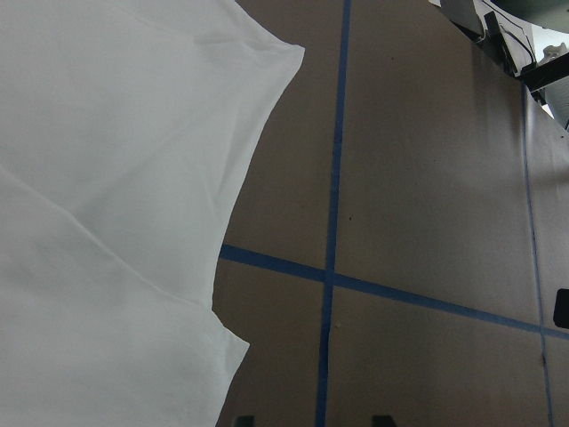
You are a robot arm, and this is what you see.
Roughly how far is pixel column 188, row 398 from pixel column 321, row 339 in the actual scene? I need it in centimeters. 12 cm.
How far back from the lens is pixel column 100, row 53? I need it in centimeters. 26 cm.
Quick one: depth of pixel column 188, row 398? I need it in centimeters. 24 cm.
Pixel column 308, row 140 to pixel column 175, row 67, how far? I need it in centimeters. 12 cm.
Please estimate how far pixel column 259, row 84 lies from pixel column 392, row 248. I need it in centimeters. 20 cm.
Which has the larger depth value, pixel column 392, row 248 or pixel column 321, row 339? Pixel column 392, row 248.
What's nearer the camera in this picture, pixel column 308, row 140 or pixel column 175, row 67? Pixel column 175, row 67.
